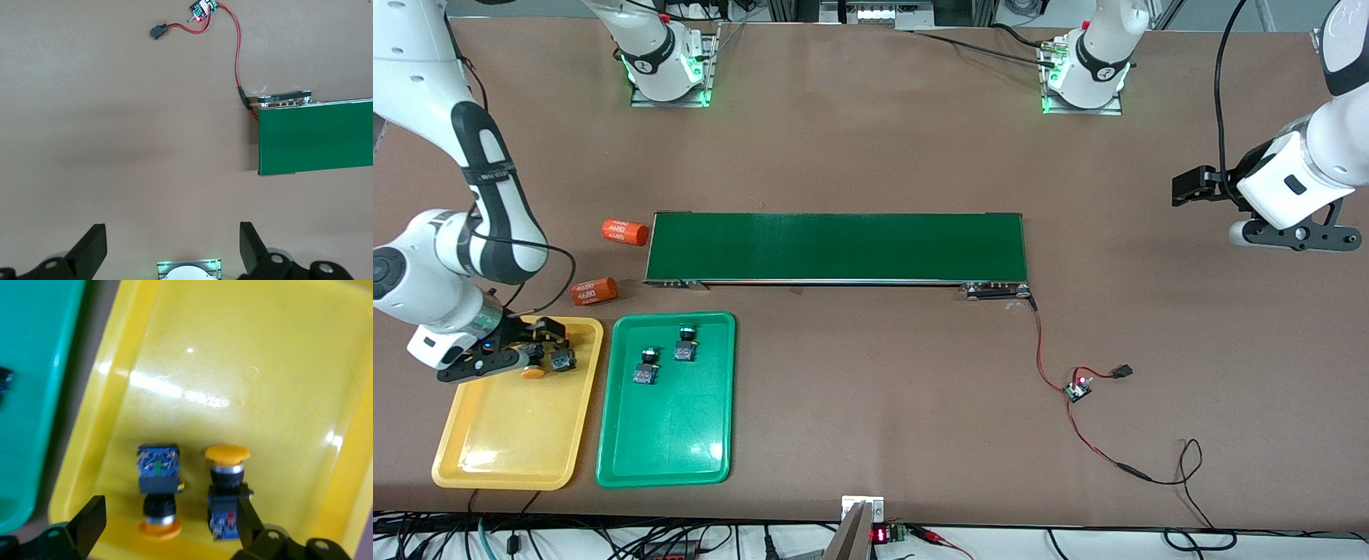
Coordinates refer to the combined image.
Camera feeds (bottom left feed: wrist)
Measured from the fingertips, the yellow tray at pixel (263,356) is 6.1 in away.
